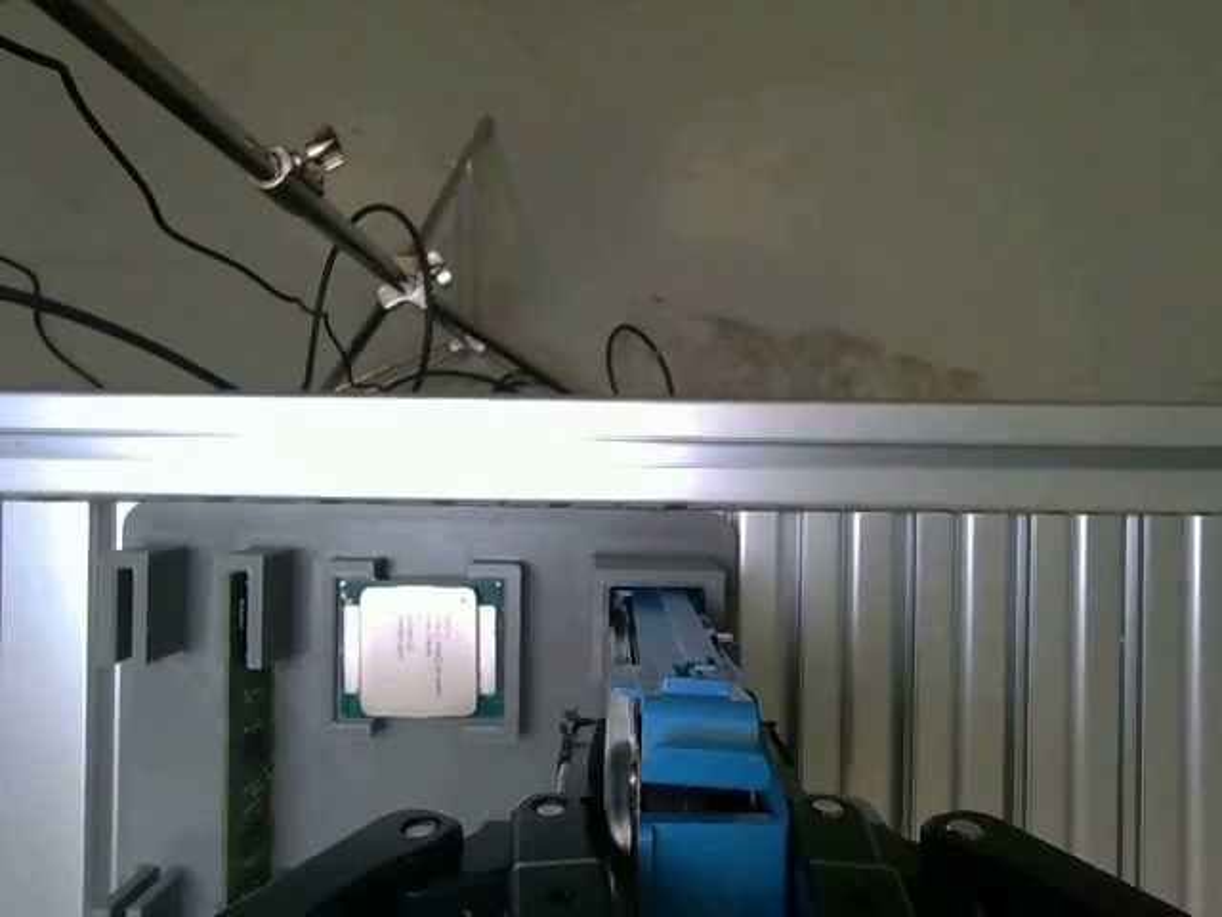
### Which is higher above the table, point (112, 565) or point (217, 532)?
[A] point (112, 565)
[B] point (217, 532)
A

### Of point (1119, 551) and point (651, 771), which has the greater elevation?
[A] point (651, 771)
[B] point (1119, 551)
A

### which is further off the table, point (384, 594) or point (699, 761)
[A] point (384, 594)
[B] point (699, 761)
B

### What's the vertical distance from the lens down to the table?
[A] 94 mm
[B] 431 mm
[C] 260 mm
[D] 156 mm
C

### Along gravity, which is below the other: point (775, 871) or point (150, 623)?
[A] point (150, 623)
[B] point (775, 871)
A

